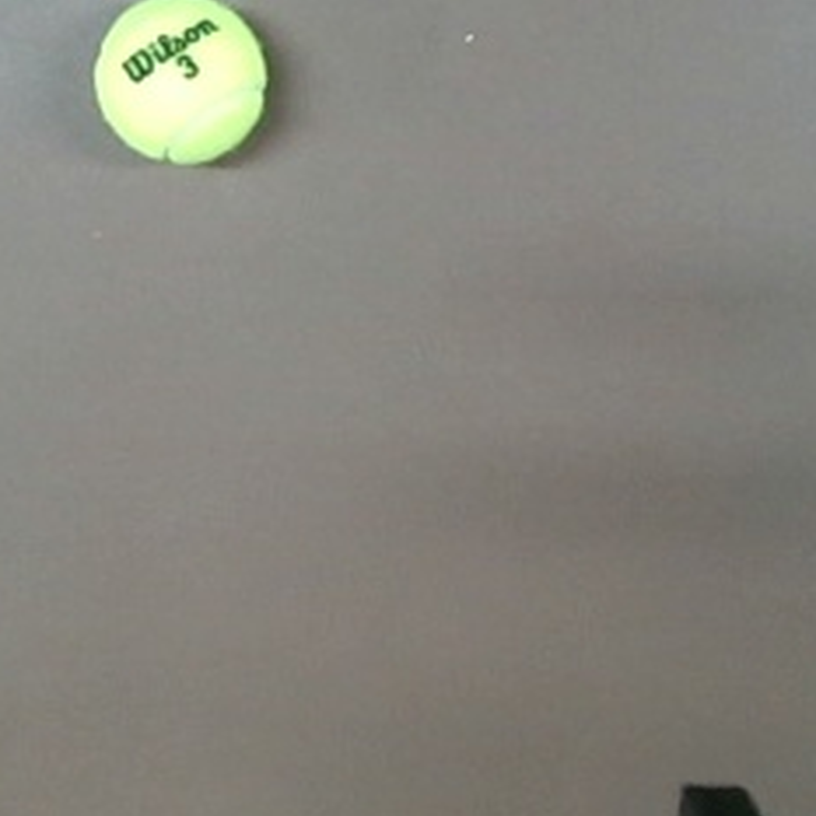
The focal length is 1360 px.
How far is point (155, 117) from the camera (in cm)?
53.6
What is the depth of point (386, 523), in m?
0.623
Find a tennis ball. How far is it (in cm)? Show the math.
Position in the image: (180, 61)
Edges: (96, 78), (264, 78)
Apparent span = 264 - 96 = 168 px
Actual span: about 6.6 cm
Depth = focal length * actual span / apparent span = 1360 * 6.6 / 168 = 53.4 cm
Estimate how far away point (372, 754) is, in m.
0.642
